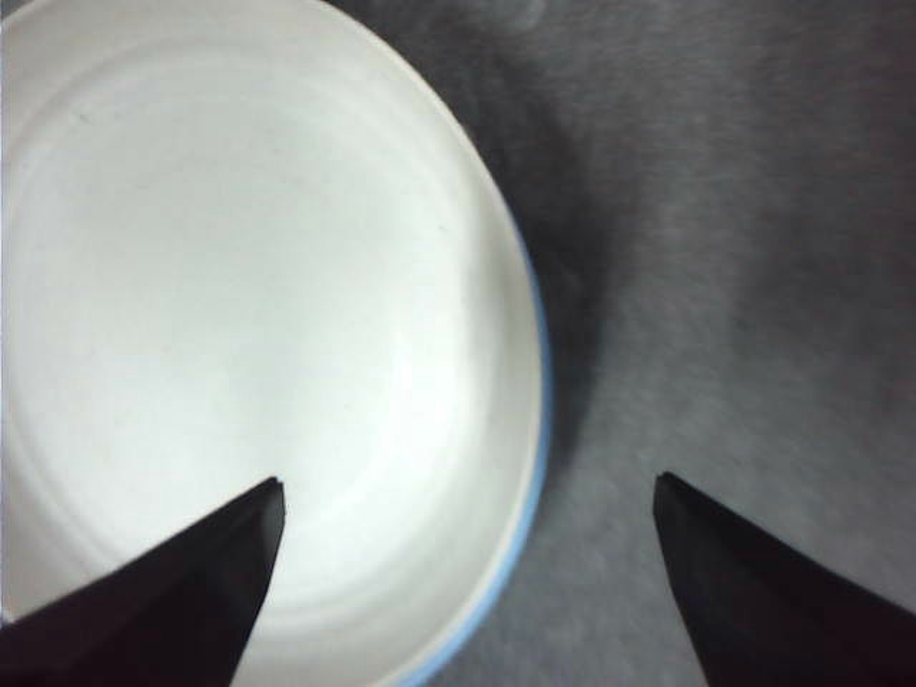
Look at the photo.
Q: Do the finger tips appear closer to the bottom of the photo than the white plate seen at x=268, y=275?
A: Yes.
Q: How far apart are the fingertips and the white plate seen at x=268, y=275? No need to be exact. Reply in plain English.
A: The gap from the gripper tips to the white plate seen at x=268, y=275 is around 11 centimeters.
